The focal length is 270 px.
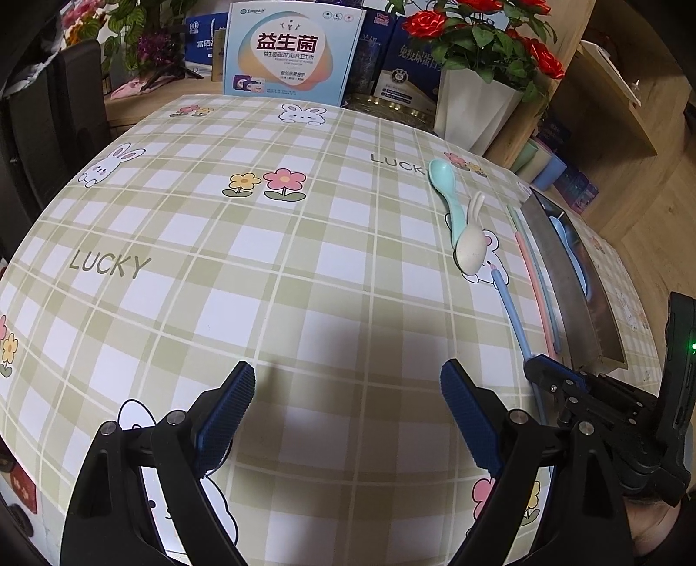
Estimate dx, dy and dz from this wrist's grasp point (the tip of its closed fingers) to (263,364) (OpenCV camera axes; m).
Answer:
(-0.047, 0.008, 0.014)

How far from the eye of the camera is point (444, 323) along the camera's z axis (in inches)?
7.49

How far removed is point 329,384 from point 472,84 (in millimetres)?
510

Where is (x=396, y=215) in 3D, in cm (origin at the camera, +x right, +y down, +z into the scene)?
(4.8, -7.1, 24.7)

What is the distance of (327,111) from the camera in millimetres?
379

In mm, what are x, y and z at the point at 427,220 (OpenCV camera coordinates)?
(82, -69, 256)

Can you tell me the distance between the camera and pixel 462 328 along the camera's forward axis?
0.192m

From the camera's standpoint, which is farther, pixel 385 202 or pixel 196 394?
pixel 385 202

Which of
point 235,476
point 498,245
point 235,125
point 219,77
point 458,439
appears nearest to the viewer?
point 235,476

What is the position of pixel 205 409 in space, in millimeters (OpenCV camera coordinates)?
(-47, 40, 74)

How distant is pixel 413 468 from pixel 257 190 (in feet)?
0.819

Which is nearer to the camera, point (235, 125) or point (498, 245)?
point (498, 245)

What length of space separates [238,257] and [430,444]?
0.589 feet

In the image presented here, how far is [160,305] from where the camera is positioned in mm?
146

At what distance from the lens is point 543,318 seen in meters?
0.221

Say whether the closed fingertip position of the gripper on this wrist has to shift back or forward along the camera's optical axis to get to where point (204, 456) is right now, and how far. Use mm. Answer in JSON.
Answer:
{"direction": "back", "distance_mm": 71}

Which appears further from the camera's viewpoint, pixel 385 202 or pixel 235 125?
pixel 235 125

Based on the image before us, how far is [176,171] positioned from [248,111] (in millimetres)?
190

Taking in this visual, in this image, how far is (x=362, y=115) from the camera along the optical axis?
0.403 m

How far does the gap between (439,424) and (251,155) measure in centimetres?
30.6

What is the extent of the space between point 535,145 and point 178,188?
67.6 cm

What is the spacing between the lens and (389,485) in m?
0.120

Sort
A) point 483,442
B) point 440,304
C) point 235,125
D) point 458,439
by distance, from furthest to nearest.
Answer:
1. point 235,125
2. point 440,304
3. point 458,439
4. point 483,442

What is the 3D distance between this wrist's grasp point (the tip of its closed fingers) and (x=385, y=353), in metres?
0.045

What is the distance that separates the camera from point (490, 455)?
0.061m

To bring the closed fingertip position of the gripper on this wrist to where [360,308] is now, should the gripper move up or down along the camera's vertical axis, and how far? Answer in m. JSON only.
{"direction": "up", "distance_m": 0.022}

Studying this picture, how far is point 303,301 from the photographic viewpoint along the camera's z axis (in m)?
0.174
